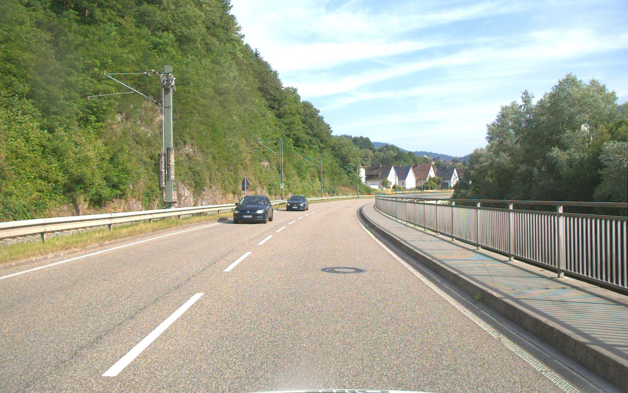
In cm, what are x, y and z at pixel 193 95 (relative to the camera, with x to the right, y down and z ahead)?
(-1328, -986, 5585)

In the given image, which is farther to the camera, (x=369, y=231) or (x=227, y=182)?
(x=227, y=182)

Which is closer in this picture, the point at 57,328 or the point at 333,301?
the point at 57,328

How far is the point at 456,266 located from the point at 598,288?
10.2 ft

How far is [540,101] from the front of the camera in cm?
5789

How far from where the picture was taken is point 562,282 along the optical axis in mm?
8264

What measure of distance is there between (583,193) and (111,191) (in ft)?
127

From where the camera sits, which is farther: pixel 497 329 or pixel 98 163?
pixel 98 163

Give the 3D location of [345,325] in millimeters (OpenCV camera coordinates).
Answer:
(325, 1543, 6479)

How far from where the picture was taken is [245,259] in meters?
12.6

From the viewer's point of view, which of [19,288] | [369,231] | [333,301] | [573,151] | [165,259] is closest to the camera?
[333,301]

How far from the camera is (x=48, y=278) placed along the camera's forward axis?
9361mm

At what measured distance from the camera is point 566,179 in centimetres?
4690

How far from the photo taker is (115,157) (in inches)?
1452

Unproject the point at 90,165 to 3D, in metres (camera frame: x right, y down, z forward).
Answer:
(-14.09, -1.65, 32.52)

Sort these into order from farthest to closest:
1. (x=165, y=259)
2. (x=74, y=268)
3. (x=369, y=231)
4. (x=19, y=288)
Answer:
1. (x=369, y=231)
2. (x=165, y=259)
3. (x=74, y=268)
4. (x=19, y=288)

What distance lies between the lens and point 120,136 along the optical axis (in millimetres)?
38098

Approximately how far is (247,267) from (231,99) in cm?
6367

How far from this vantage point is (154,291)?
831cm

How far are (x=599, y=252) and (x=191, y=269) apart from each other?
7370 millimetres

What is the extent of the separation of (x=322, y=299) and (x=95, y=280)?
420 centimetres

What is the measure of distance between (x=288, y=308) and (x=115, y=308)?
2302 millimetres

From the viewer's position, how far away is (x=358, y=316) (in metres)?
6.85
